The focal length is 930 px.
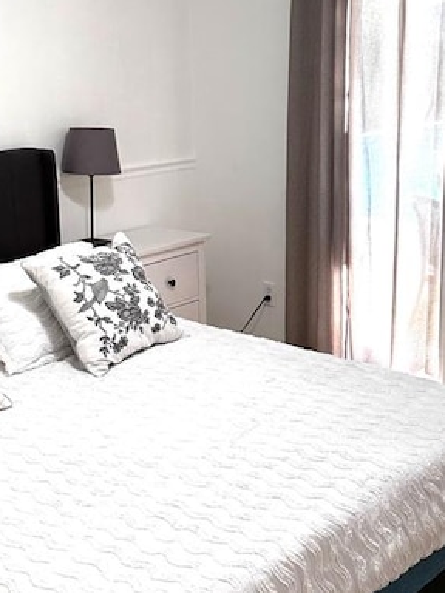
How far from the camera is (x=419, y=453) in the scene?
7.75 feet

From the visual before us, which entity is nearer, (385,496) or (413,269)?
(385,496)

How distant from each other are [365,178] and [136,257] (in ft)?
3.55

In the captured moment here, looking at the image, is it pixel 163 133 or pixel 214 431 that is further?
pixel 163 133

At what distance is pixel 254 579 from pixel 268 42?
2.97 meters

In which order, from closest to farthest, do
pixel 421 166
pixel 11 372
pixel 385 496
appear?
pixel 385 496
pixel 11 372
pixel 421 166

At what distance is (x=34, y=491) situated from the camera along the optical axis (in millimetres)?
2178

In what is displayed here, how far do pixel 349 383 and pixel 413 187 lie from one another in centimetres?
130

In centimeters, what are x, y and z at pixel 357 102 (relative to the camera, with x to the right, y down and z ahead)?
(56, -81, 389)

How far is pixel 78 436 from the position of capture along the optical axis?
8.17 ft

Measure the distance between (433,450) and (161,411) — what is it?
0.75 metres

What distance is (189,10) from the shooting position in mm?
4493

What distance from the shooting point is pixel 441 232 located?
3.79 meters

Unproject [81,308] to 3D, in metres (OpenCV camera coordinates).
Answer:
(-0.46, 0.04, 3.04)

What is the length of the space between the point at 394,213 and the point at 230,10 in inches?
50.9

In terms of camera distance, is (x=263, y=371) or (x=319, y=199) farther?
(x=319, y=199)

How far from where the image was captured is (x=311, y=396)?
2.75 m

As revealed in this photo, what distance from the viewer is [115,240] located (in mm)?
3484

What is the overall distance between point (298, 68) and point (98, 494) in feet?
7.96

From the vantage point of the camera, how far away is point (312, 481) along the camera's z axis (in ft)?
7.31

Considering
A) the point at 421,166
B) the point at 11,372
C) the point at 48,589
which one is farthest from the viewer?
the point at 421,166

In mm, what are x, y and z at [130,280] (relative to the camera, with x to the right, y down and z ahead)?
(-319, -57, 3224)

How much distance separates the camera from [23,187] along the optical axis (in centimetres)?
368
